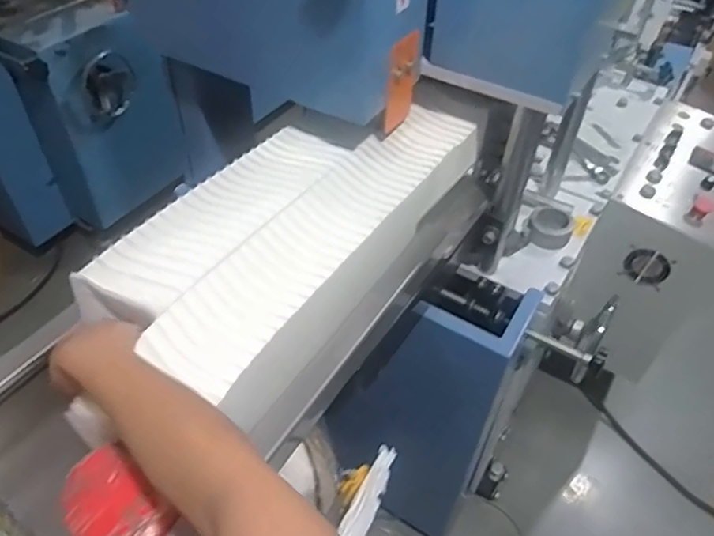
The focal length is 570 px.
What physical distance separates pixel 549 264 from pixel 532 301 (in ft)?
0.440

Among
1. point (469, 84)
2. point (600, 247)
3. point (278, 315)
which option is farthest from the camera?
point (600, 247)

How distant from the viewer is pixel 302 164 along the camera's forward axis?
29.53 inches

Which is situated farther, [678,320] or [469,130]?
[678,320]

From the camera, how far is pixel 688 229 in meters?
1.114

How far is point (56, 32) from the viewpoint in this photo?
1.469m

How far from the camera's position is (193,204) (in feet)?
2.265

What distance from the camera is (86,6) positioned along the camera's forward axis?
1.612 metres

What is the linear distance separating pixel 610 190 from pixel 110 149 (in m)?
1.358

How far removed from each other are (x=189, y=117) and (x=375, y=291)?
469 millimetres

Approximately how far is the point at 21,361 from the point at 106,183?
1262 millimetres

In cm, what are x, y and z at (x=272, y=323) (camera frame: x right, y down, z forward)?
(-8.2, 5.4, 56.0)

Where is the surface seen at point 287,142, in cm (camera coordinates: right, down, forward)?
(-9.6, -17.1, 78.4)

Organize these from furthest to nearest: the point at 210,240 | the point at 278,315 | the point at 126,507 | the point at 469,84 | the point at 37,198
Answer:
the point at 37,198, the point at 469,84, the point at 210,240, the point at 278,315, the point at 126,507

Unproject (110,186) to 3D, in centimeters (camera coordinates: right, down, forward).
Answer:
(-74.9, -24.9, 174.5)

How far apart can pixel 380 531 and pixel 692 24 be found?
234.6 cm

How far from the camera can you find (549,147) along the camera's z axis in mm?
1090

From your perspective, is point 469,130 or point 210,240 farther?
point 469,130

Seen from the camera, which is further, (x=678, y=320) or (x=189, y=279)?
(x=678, y=320)

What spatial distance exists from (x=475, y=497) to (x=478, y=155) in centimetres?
85.1

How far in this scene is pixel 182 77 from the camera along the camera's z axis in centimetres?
89.1

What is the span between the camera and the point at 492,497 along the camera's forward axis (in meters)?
1.355

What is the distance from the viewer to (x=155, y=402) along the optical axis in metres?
0.399
